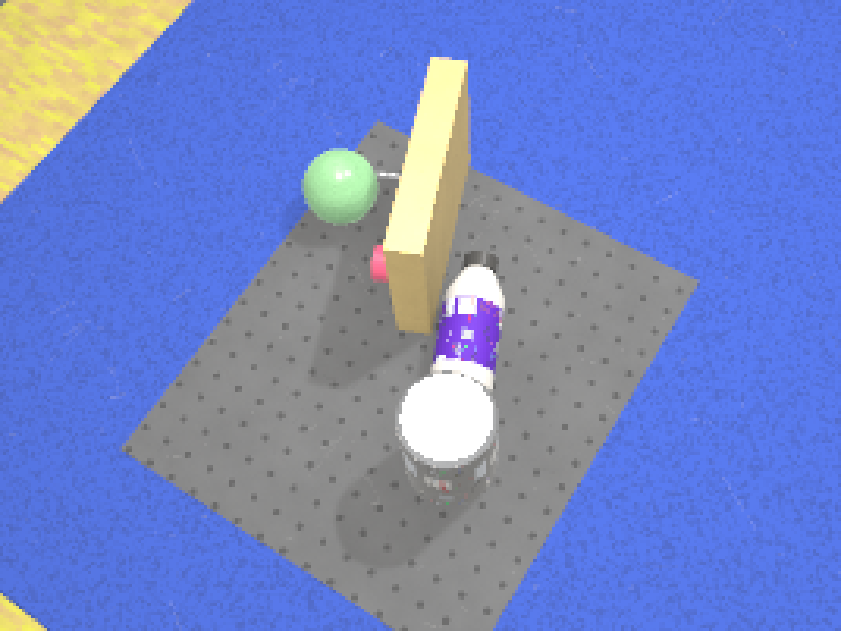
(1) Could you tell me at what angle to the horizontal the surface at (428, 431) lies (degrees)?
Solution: about 1°
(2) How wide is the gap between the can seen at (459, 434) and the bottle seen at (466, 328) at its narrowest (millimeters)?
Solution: about 18 millimeters
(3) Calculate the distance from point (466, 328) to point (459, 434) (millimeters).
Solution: about 126 millimeters
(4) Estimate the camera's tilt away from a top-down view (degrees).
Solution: about 26°
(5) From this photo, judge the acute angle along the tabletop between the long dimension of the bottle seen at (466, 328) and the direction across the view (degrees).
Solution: about 80°
